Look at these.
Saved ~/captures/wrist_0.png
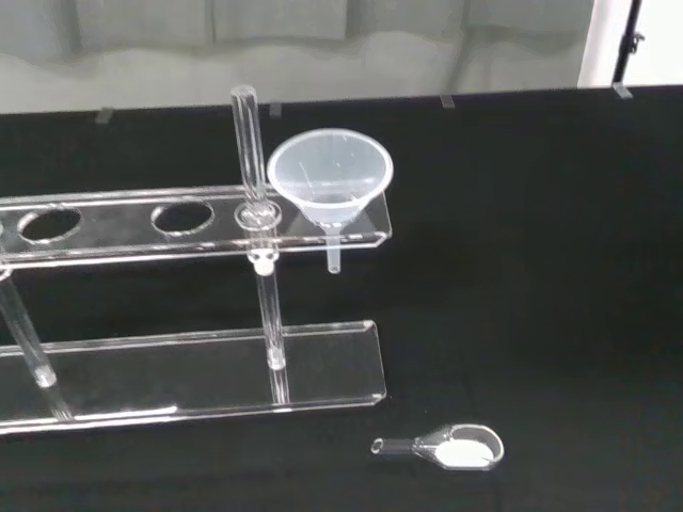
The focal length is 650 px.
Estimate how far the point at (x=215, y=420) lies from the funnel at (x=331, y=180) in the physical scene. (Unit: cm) 23.7 centimeters
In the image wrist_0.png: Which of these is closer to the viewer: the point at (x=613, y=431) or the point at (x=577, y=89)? the point at (x=613, y=431)
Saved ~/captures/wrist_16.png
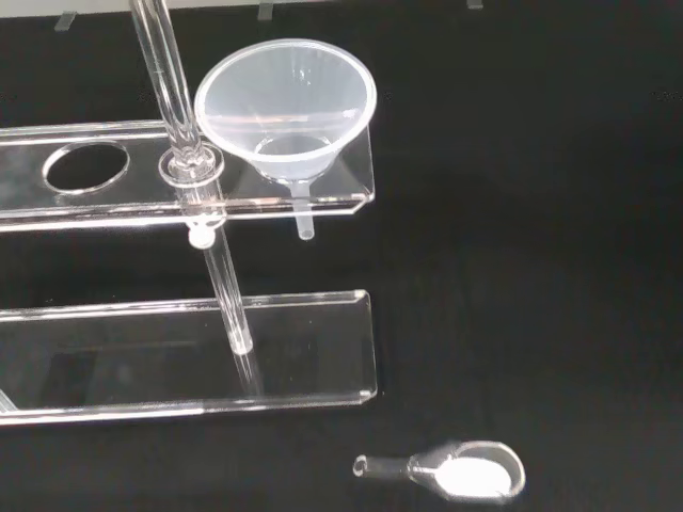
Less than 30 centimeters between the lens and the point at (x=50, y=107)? no
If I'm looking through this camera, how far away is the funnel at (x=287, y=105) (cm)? 35.6 centimeters
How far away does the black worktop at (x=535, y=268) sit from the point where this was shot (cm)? 53.8 centimeters
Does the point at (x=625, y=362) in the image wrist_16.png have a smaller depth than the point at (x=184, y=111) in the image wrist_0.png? yes
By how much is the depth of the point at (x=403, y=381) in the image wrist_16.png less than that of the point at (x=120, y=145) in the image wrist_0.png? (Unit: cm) 46.6 centimeters
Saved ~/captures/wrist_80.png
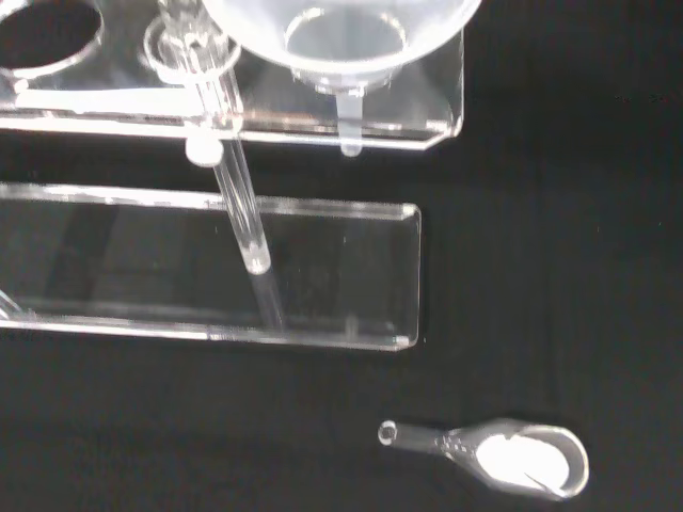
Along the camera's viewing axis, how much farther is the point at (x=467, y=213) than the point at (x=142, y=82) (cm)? 18.7 centimeters
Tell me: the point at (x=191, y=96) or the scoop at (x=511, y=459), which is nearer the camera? the point at (x=191, y=96)
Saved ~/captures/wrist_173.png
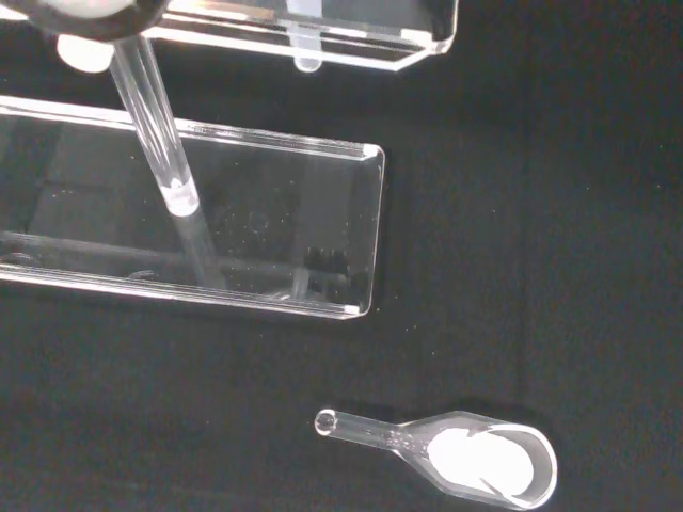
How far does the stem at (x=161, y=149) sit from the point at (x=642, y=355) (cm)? 24.5 centimeters
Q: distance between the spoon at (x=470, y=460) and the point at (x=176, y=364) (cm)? 14.0 centimeters
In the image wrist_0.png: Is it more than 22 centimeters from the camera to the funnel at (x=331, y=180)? yes
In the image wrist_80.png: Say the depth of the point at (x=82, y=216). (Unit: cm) 42.4 centimeters
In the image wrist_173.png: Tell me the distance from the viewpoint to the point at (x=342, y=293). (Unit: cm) 32.1 centimeters
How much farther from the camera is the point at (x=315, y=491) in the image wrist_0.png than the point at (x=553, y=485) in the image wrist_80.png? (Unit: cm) 18.8 centimeters
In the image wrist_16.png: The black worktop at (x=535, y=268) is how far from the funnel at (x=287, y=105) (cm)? 27.7 centimeters
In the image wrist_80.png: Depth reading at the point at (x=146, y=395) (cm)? 36.6 centimeters
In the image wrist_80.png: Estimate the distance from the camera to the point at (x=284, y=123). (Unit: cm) 22.2 centimeters
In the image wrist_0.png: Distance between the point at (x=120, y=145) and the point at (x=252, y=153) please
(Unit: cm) 55.1 centimeters
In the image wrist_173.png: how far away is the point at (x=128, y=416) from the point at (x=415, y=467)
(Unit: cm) 13.0 centimeters
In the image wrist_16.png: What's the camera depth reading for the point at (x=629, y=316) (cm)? 50.2 centimeters
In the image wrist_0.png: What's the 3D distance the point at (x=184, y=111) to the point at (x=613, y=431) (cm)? 75.6 centimeters
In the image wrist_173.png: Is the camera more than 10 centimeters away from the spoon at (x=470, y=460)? yes
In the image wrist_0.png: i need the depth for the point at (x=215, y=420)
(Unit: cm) 57.2 centimeters
